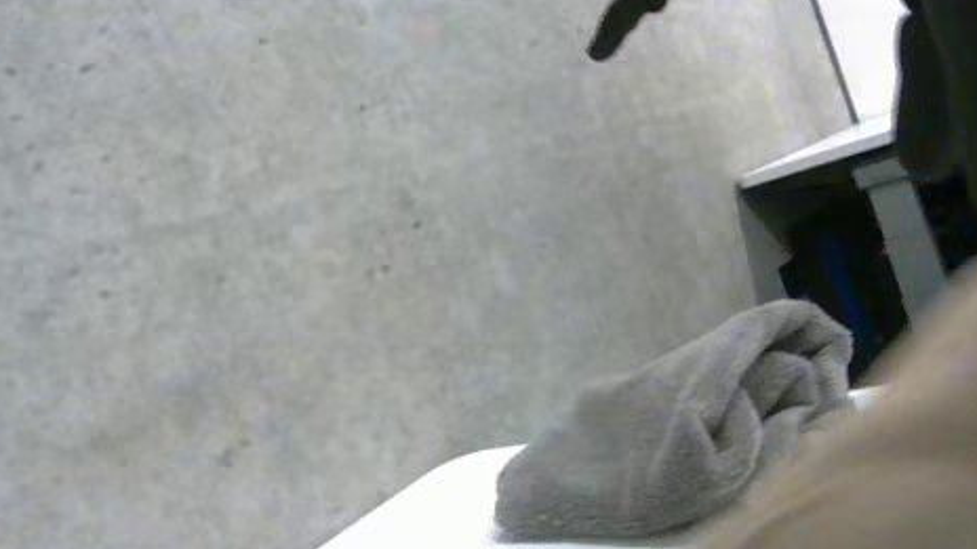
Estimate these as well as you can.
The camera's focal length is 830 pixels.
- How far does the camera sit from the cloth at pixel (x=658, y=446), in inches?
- About 18.6 inches.
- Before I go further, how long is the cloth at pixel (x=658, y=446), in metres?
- About 0.269 metres.
